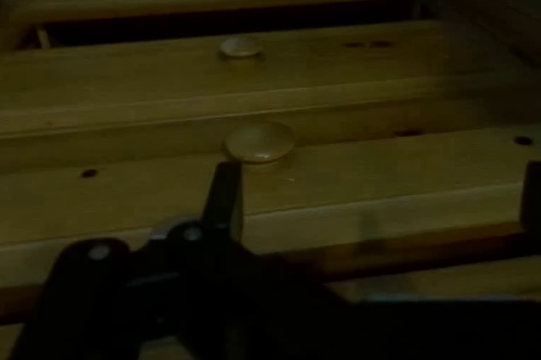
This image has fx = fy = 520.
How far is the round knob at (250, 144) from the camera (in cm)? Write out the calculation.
Physical span ≈ 4.5 cm
Opposite edges: (226, 148), (295, 138)
Span in pixels = √((295 − 226)² + (148 − 138)²) = 70 px
Distance from the camera = focal length × physical span ÷ span in pixels = 520 × 4.5 ÷ 70 = 33.4 cm
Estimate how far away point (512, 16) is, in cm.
68.1
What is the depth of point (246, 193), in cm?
30.6
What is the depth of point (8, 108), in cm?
45.1
